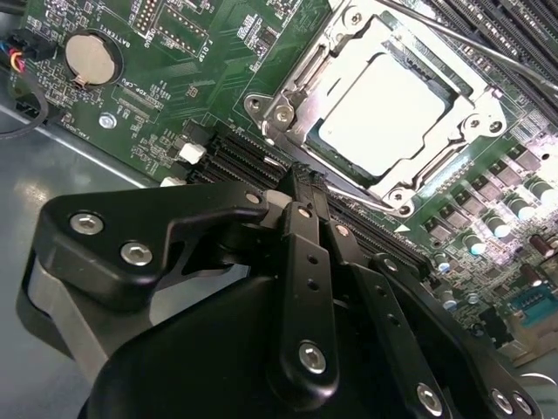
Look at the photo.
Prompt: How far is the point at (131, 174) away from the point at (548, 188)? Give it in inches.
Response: It comes to 8in.

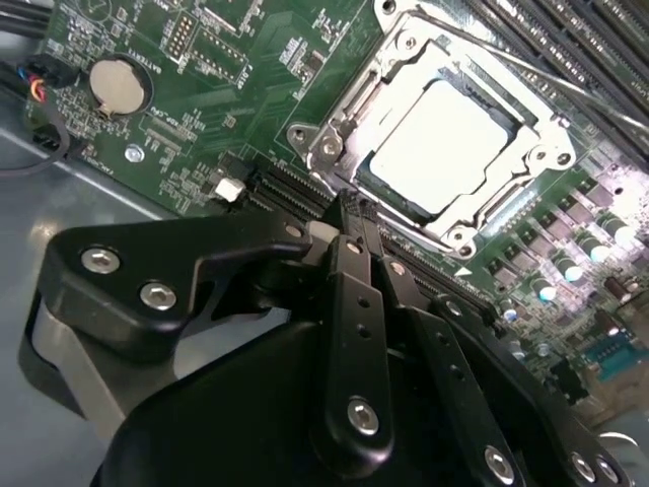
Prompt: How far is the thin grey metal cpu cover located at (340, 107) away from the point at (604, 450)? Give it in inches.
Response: It comes to 5in.

